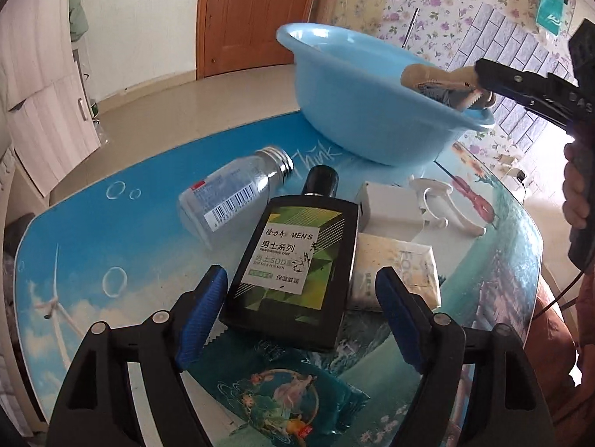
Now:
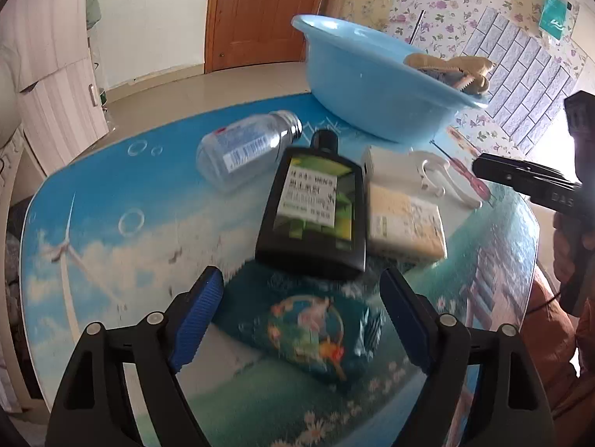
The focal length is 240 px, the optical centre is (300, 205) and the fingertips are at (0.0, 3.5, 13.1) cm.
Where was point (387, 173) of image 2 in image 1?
[384, 213]
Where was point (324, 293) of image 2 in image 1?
[307, 367]
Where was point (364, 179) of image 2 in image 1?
[358, 222]
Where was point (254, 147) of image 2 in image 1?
[239, 199]
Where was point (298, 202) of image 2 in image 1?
[266, 268]
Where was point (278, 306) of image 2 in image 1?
[258, 375]
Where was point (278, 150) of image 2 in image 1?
[267, 194]
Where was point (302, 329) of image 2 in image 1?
[276, 402]
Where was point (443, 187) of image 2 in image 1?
[446, 217]
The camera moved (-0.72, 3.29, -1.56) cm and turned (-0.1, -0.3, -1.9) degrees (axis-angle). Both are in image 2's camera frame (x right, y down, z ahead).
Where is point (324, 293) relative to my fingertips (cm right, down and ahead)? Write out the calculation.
Same point in image 1: (307, 367)
Lens distortion: too large to triangulate
Depth ~ 12.8 cm
Right of the camera ~ 1.4 cm
Down from the camera ~ 4.9 cm
From the fingertips = (right, down, depth) - fingertips = (1.4, 4.9, 12.8) - (0.0, 3.5, 13.1) = (1.4, 1.4, -0.3) cm
Would closing now pinch that exact spot? maybe
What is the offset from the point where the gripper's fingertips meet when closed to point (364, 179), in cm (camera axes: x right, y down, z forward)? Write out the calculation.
Same point in image 1: (358, 222)
Lens distortion: small
Without the rotation = (358, 222) rotated by (0.1, 0.3, 1.9) degrees = (359, 224)
Parallax in y = 224 - 179 = 45 px
Pixels from centre = 224 - 205 = 19 px
Depth = (focal length * move down - pixels from centre * move ahead) / parallax = (240 * 3.29 - 19 * (-1.56)) / 45 = (789.6 - (-29.64)) / 45 = 819.24 / 45 = 18.2 cm
Right of the camera = (x - centre x) * depth / focal length = (364 - 300) * 18.2 / 240 = 4.9 cm
Down from the camera = (y - centre y) * depth / focal length = (179 - 205) * 18.2 / 240 = -2.0 cm
From the fingertips = (right, down, depth) - fingertips = (4.9, -2.0, 18.2) - (0.0, 3.5, 13.1) = (4.9, -5.5, 5.1) cm
Would closing now pinch that exact spot? no
